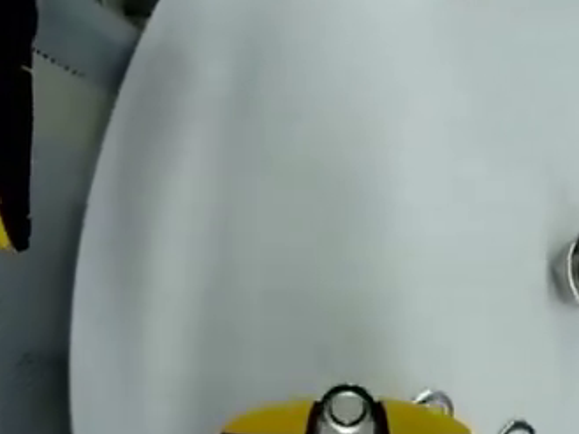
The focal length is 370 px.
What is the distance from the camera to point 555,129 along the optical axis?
15.6cm

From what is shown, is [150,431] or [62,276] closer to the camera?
[150,431]

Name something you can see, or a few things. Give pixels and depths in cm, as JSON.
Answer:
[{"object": "washer", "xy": [351, 410], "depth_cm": 12.3}]

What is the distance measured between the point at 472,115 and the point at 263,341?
14.5 centimetres

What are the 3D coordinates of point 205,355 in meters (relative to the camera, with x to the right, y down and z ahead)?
(-0.037, 0.058, 0.148)

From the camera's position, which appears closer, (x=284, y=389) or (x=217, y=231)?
(x=284, y=389)

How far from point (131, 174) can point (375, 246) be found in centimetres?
12.6

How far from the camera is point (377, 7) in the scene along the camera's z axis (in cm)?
19.4

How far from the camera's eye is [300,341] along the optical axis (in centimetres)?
14.4

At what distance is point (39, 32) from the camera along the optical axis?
0.164m

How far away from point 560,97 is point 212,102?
0.192 m

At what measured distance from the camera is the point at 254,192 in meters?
0.167

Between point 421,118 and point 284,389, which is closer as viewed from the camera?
point 284,389

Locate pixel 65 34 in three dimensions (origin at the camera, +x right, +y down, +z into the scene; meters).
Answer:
(-0.139, -0.112, 0.178)

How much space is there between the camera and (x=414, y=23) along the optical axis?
0.614 ft

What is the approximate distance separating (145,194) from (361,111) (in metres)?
0.112

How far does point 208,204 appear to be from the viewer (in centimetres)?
16.8

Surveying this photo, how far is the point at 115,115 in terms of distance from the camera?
19.5cm
